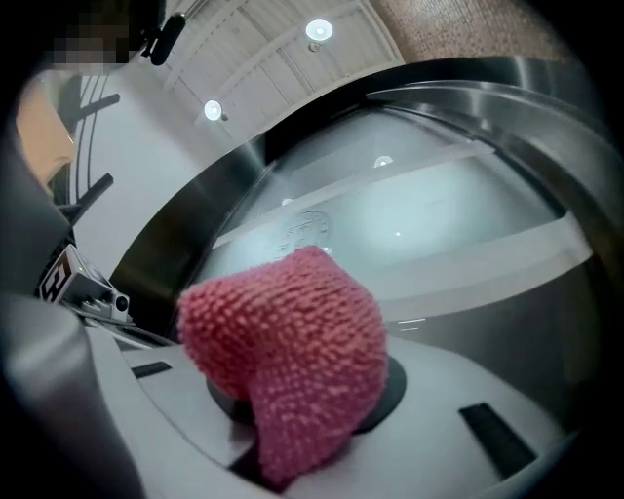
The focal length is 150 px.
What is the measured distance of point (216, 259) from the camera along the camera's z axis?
1.171ft

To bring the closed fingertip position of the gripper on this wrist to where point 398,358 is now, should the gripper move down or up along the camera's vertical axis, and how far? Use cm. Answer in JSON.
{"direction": "down", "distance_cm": 2.6}

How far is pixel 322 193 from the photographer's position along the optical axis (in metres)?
0.274

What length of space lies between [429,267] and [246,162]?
991 millimetres

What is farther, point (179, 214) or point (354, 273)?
point (179, 214)

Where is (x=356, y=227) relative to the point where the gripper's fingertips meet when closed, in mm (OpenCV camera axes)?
(63, -80, 71)

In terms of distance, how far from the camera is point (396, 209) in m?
0.160

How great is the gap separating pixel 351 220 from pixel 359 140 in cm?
35.0

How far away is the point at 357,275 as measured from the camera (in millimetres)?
140

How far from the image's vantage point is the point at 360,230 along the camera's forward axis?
0.561 feet

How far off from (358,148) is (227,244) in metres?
0.442

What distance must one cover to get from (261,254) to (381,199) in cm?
21.2

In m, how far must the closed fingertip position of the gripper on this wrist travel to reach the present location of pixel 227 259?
0.289

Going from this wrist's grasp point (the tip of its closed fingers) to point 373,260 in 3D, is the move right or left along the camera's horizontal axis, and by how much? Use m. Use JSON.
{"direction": "right", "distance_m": 0.069}

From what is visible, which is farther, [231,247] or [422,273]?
[231,247]

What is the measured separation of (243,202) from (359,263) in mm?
593

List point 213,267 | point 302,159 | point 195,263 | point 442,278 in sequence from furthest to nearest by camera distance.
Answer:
point 302,159
point 195,263
point 213,267
point 442,278

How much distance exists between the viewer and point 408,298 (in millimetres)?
103

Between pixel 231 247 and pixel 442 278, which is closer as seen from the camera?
pixel 442 278

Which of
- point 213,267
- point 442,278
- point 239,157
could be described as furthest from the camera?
point 239,157

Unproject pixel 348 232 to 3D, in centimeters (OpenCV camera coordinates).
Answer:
(4.6, -2.1, 17.9)

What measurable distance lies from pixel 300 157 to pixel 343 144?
231mm

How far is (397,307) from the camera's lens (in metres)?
0.104

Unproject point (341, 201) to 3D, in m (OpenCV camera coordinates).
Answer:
(0.048, -0.076, 0.226)

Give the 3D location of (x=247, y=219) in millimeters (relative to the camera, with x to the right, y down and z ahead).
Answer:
(-191, -87, 411)

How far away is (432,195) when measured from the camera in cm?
14.1

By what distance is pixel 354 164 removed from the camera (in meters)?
0.286
